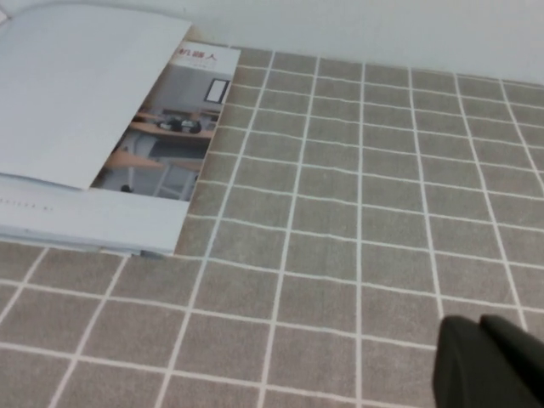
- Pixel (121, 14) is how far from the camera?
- ~52.6 cm
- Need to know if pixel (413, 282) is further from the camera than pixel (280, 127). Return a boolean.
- False
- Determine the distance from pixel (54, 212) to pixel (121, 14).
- ~28.8 cm
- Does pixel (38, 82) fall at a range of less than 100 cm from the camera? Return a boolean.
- True
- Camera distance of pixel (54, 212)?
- ~32.1 cm
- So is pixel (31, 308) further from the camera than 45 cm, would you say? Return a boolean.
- False
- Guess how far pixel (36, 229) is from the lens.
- ~30.9 cm
